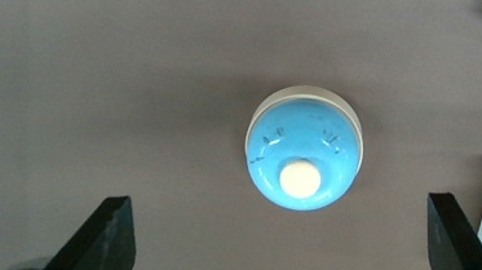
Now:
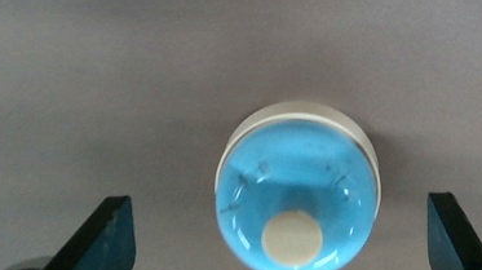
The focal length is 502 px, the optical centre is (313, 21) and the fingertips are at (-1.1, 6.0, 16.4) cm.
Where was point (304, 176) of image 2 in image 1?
[308, 137]
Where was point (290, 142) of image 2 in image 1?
[298, 114]
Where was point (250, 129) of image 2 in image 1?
[270, 105]
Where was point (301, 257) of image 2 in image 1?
[306, 193]
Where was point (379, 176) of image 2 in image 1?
[361, 137]
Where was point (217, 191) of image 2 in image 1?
[247, 147]
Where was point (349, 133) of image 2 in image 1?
[340, 108]
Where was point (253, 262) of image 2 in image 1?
[272, 196]
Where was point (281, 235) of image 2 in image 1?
[292, 178]
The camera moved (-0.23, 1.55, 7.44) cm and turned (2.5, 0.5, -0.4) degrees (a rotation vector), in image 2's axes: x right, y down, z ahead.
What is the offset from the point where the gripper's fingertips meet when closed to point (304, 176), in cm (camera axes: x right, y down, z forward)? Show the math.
Same point in image 1: (308, 137)
Lens distortion: small
Corrected for the turn = (308, 137) rotated by (-2.5, -0.5, 0.4) degrees = (303, 160)
Disparity in y = 160 − 176 = -16 px
Pixels from centre = 160 − 21 = 139 px
Depth = (focal length × move down − pixels from centre × move ahead) / disparity = (502 × 1.55 − 139 × 7.44) / (-16) = (778.1 − 1034.16) / (-16) = -256.06 / (-16) = 16.0 cm
Right of the camera = (x − centre x) × depth / focal length = (304 − 313) × 16.0 / 502 = -0.3 cm
Down from the camera = (y − centre y) × depth / focal length = (176 − 21) × 16.0 / 502 = 4.9 cm
From the fingertips = (right, down, depth) − fingertips = (-0.3, 4.9, 16.0) − (-1.1, 6.0, 16.4) = (0.8, -1.1, -0.4) cm
Is that point where the fingertips would close? maybe
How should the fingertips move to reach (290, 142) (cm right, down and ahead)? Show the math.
Same point in image 1: (298, 114)
Lens distortion: small
Corrected for the turn = (298, 114) rotated by (-2.5, -0.5, 0.4) degrees = (293, 137)
Disparity in y = 137 − 142 = -5 px, too small to triangulate
Estimated depth ≈ 17.2 cm
Right of the camera = (x − centre x) × depth / focal length = (290 − 313) × 17.2 / 502 = -0.8 cm
Down from the camera = (y − centre y) × depth / focal length = (142 − 21) × 17.2 / 502 = 4.1 cm
From the fingertips = (right, down, depth) − fingertips = (-0.8, 4.1, 17.2) − (-1.1, 6.0, 16.4) = (0.3, -1.9, 0.8) cm
Is that point where the fingertips would close? maybe
